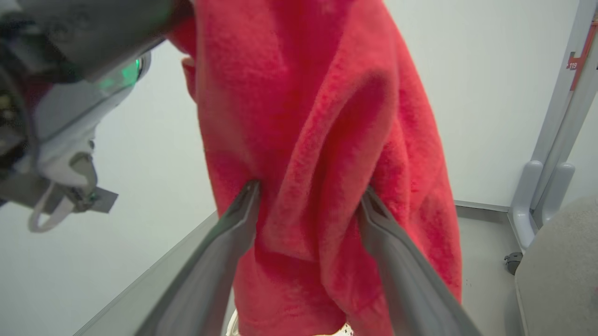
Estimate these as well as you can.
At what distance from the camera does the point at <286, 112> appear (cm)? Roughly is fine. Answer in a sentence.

The point at <286, 112> appears at a camera distance of 9 cm.

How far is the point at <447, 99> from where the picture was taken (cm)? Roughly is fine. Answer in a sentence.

The range from the camera to the point at <447, 99> is 60 cm.

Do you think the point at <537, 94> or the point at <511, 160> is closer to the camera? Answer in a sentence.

From the camera's viewpoint, the closer of the point at <537, 94> and the point at <511, 160> is the point at <537, 94>.

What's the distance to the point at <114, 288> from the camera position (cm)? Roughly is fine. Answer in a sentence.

Relative to the camera, the point at <114, 288> sits at a depth of 58 cm.

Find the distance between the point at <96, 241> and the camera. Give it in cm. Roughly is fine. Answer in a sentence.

Measured from the camera, the point at <96, 241> is 53 cm away.

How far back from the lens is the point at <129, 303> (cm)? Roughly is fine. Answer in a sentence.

The point at <129, 303> appears at a camera distance of 64 cm.

